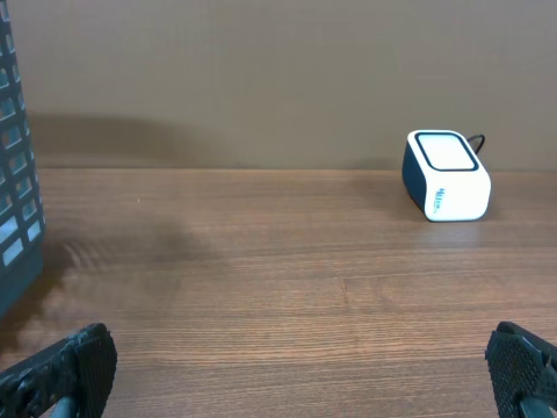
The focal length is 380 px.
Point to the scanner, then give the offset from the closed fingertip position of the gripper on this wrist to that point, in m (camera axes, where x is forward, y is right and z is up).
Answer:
(449,174), offset (0.368, 0.212, 0.077)

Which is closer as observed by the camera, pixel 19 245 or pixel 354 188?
pixel 19 245

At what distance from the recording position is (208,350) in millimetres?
306

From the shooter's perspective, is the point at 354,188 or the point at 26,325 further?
the point at 354,188

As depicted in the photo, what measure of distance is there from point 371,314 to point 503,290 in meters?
0.145

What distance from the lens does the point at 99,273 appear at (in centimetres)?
39.0

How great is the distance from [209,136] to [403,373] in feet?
1.464

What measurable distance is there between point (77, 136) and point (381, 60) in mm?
473

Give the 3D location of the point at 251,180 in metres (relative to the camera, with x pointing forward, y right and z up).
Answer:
(0.579, -0.041, 0.043)

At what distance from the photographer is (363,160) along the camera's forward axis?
0.624 metres

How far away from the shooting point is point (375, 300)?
1.162ft

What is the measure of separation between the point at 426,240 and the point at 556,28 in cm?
38.7

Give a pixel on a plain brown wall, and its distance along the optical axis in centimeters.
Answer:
[281, 70], 54.9 centimeters

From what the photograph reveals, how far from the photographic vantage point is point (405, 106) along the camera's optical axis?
57.7 cm

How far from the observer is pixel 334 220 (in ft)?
1.583

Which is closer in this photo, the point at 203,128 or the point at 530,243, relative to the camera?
the point at 530,243

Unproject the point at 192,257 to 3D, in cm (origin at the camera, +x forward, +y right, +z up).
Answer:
(41.3, -9.2, -5.2)

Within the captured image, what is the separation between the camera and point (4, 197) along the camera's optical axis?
32.3cm

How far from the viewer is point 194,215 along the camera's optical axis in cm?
48.9
